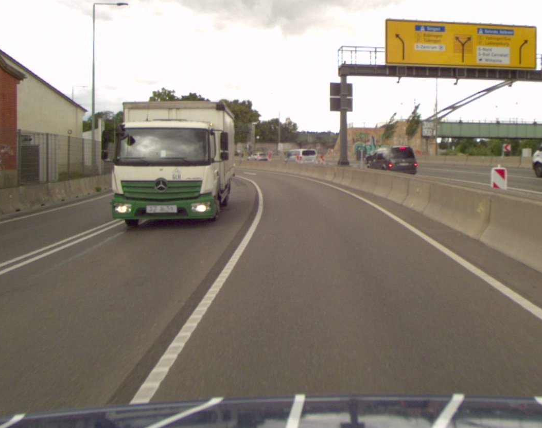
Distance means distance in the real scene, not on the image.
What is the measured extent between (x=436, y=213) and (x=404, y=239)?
1997 millimetres

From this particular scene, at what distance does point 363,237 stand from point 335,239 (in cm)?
54

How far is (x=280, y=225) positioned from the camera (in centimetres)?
1145

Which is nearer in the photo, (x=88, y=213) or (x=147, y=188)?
(x=147, y=188)

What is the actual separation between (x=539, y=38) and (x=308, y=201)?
728 inches

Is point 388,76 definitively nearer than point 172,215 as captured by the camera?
No

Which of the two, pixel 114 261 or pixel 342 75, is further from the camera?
pixel 342 75

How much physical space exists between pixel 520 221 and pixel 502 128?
2629 inches

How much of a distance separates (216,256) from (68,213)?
10.5 m

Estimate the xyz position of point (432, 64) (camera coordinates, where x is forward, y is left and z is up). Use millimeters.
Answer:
(24335, -8943, 8201)

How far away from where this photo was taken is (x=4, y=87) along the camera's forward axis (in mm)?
20442

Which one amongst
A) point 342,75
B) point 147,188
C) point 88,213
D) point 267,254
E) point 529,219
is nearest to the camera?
point 529,219

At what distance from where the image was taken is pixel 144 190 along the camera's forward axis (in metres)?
10.6

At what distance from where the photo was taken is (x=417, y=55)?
24195mm

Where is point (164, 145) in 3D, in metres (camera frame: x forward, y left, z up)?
(11.95, 2.62, 1.77)

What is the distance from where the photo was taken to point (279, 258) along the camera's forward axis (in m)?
7.84

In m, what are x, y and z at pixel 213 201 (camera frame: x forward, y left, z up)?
(11.13, 1.28, 0.32)

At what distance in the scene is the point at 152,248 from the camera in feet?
30.9

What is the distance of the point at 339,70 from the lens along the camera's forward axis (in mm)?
25332

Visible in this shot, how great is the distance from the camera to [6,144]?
20.8 m

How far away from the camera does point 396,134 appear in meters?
63.1

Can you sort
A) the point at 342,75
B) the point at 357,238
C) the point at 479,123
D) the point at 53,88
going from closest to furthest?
the point at 357,238 → the point at 342,75 → the point at 53,88 → the point at 479,123

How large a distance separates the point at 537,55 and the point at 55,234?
25.8 m
